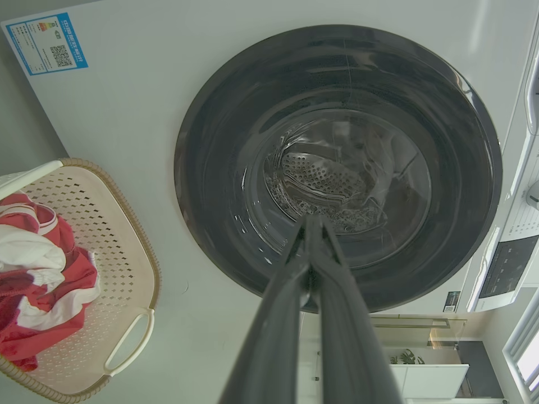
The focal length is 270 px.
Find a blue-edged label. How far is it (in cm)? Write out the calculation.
Location: (44, 37)
Edges: (40, 18), (52, 72)
Apparent size = √((52 - 40)² + (72 - 18)²) = 55 px
Actual size ≈ 6.9 cm
Depth = focal length × actual size / apparent size = 270 × 6.9 / 55 = 33.9 cm
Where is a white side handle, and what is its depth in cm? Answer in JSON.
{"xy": [112, 372], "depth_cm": 38.1}
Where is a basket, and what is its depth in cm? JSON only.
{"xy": [69, 184], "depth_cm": 37.5}
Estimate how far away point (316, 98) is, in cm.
36.2
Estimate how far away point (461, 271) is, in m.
0.494
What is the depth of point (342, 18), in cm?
30.7
